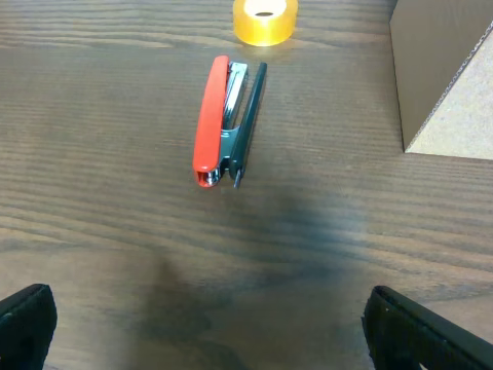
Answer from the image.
Prompt: How far across, left or right, is the yellow tape roll from the jaws?
Options: left by 4.5 cm | right by 4.5 cm
Response: right by 4.5 cm

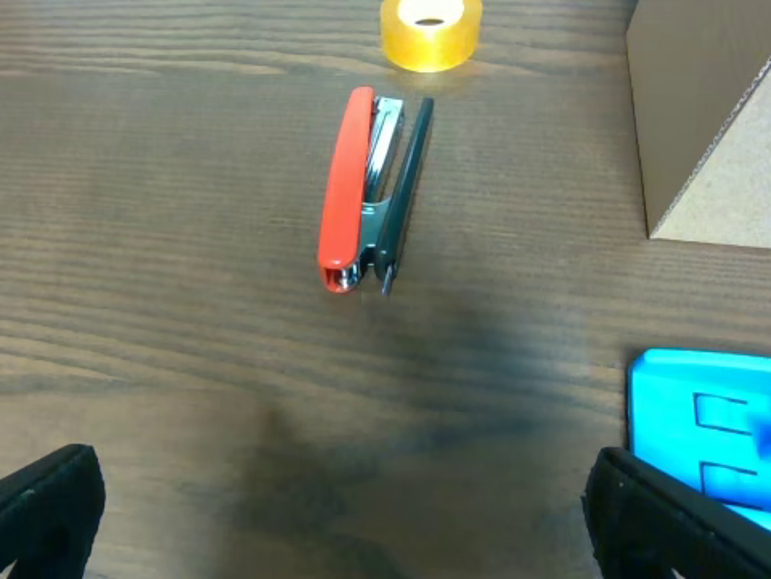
Prompt: How far across, left or right, is the yellow tape roll from the jaws?
Options: left by 4.4 cm | right by 4.4 cm
Response: right by 4.4 cm

